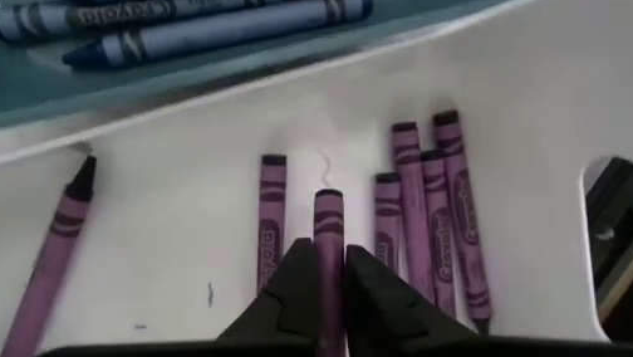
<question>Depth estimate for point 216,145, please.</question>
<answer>128 mm</answer>
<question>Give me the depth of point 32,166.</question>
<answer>112 mm</answer>
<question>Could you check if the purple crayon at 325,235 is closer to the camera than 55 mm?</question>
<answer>No</answer>
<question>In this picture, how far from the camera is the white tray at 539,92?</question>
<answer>117 mm</answer>
